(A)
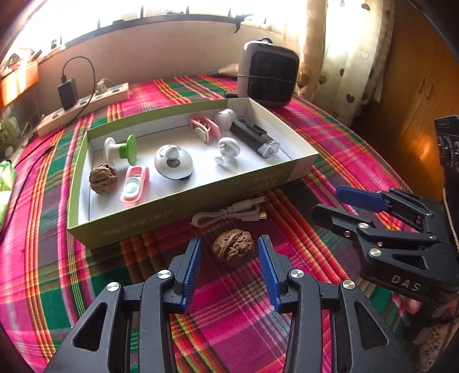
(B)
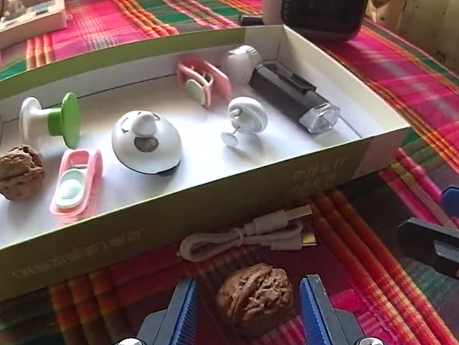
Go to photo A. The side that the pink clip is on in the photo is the left.
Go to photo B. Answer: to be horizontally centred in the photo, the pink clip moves right.
